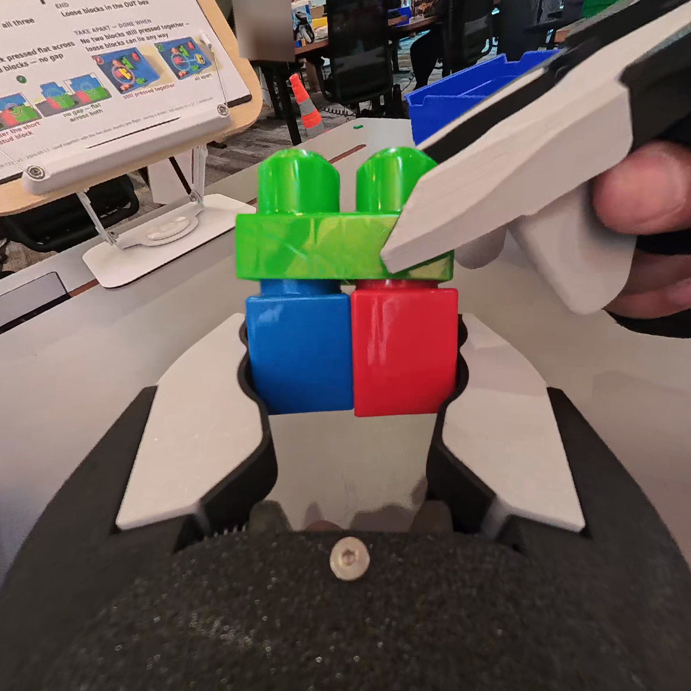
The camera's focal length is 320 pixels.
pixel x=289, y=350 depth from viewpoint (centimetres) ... 9.8
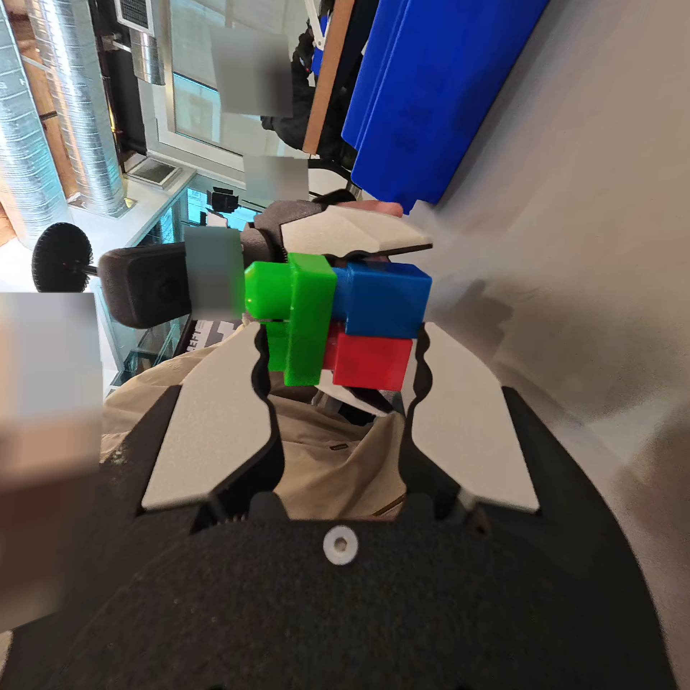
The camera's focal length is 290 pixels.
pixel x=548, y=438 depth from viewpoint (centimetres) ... 7.3
